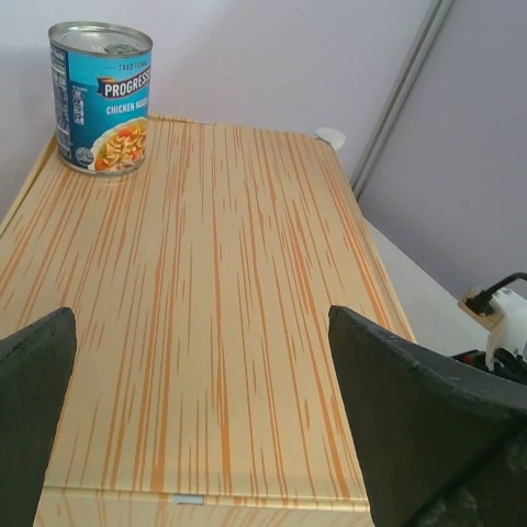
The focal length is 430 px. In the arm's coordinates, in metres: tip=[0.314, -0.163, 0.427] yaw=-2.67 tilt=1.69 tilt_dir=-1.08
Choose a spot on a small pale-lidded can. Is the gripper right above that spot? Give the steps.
Small pale-lidded can: pixel (100, 60)
Spot straight below the gripper: (173, 445)
Offset right in the picture: about -0.081 m
Offset up in the picture: about 0.255 m
Picture right, in the arm's axes = (cos(yaw), sin(yaw)) = (cos(-2.67), sin(-2.67)) = (-0.891, -0.454)
Picture up, in the arm's axes = (-sin(yaw), cos(yaw)) = (0.454, -0.891)
Move = offset right * picture right + offset up * picture up = -0.081 * (-0.891, -0.454) + 0.255 * (0.454, -0.891) = (0.188, -0.190) m
Goal = tip + move = (0.314, -0.163) + (0.188, -0.190) = (0.502, -0.353) m
Distance to move = sqrt(0.188^2 + (-0.190)^2) = 0.267 m
Lined up (within 0.02 m)? 0.267 >= 0.02, so no
